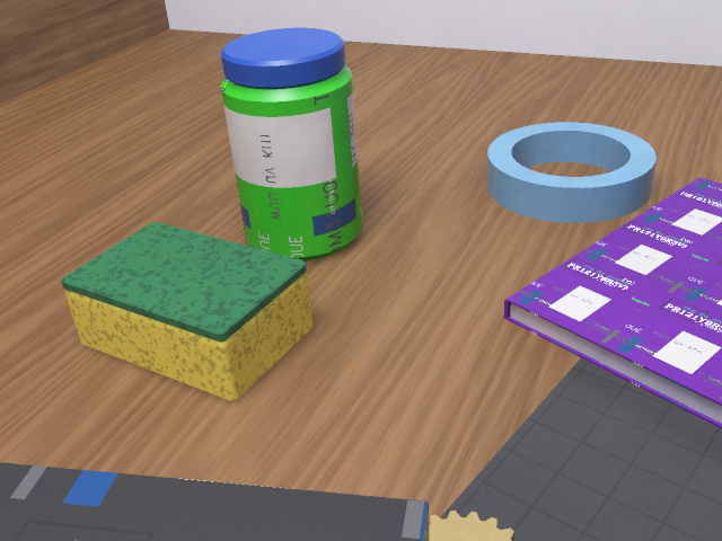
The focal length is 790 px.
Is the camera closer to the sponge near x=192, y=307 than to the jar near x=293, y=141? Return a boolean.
True
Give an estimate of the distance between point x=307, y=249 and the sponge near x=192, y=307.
112 mm
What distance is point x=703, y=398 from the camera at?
332 mm
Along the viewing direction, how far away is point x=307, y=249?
458 mm
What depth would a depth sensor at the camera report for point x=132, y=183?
581 mm
